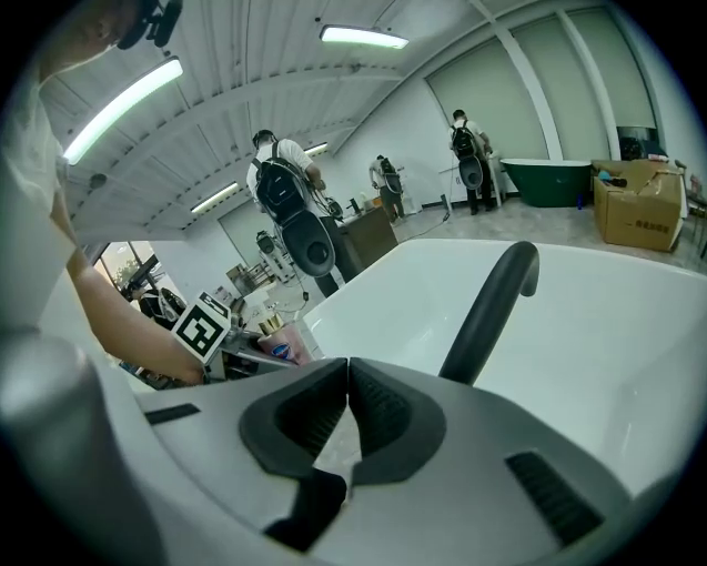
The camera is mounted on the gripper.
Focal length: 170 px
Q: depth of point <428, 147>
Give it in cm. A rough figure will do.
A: 263 cm
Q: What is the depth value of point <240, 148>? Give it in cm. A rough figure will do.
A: 227 cm
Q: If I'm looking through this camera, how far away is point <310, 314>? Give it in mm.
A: 759 mm
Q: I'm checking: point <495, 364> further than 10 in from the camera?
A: yes
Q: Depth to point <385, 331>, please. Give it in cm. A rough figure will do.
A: 88 cm
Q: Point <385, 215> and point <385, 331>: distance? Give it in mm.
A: 1164 mm
